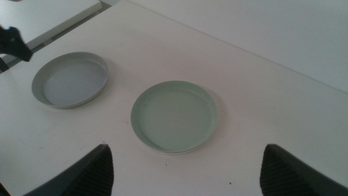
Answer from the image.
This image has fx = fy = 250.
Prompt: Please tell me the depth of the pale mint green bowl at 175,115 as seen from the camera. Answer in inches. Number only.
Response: 21.4

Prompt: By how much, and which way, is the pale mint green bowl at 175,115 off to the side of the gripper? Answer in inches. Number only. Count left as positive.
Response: 0.2

